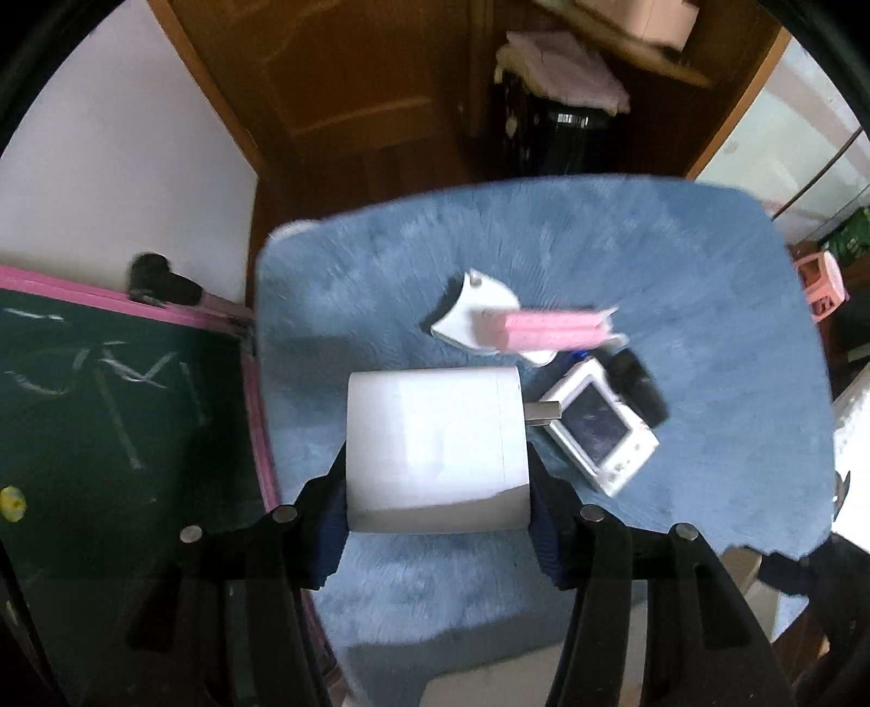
For my lab report, what is the width of the white charger block @ [436, 442] in inches? Round it.
2 in
